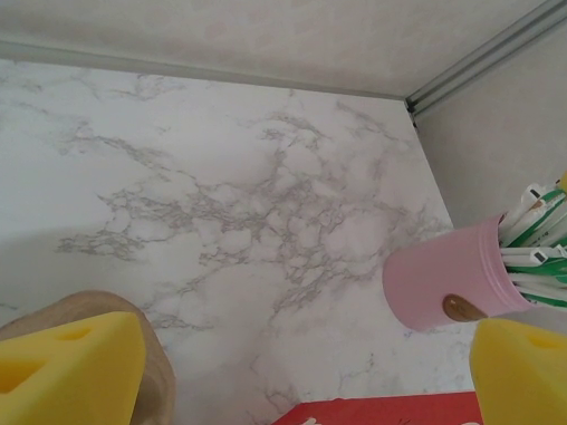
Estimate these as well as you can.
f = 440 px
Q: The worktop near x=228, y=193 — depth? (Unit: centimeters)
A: 45 cm
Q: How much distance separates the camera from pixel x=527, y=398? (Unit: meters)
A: 0.07 m
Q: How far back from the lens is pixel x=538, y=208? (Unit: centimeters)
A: 40 cm
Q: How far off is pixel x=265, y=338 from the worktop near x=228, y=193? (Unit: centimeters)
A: 15 cm
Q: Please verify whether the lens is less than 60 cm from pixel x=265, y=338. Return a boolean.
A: True
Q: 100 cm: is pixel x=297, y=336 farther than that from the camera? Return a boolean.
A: False
